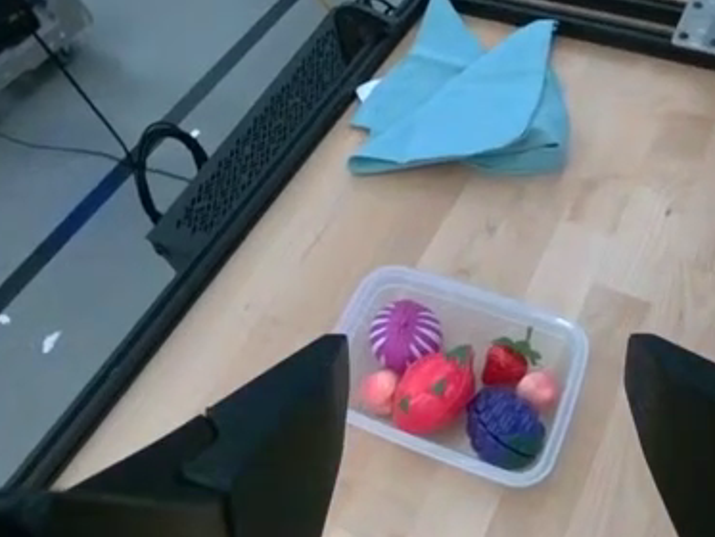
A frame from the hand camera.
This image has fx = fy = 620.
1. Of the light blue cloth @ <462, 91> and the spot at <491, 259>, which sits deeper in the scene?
The light blue cloth @ <462, 91>
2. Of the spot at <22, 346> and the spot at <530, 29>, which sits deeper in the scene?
The spot at <22, 346>
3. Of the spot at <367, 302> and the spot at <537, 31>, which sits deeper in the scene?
The spot at <537, 31>
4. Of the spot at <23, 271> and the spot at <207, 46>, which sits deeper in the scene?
The spot at <207, 46>
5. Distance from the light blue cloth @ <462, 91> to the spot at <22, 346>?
151.0 centimeters
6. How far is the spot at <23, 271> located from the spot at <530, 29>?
167.0 centimeters
